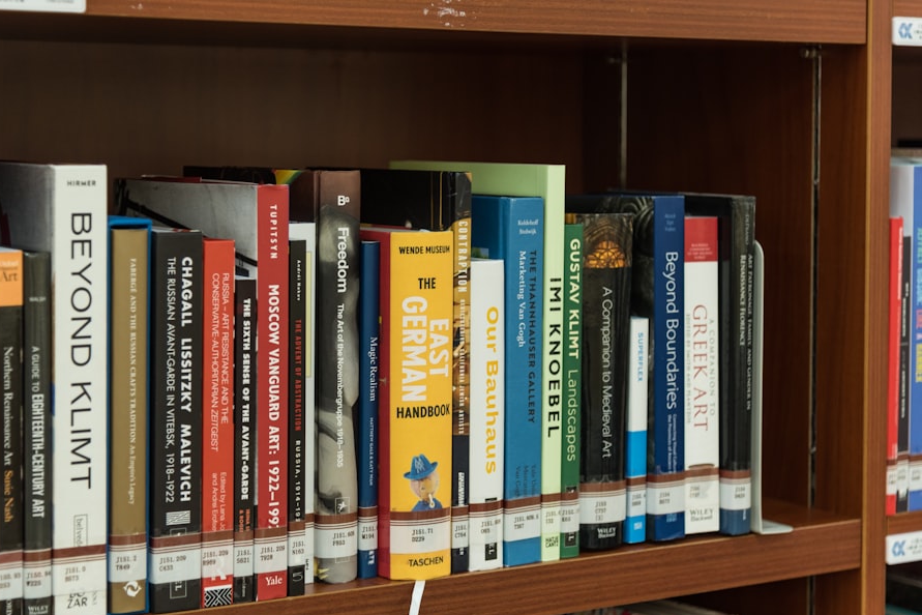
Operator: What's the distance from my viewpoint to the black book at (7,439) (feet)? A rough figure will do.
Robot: 4
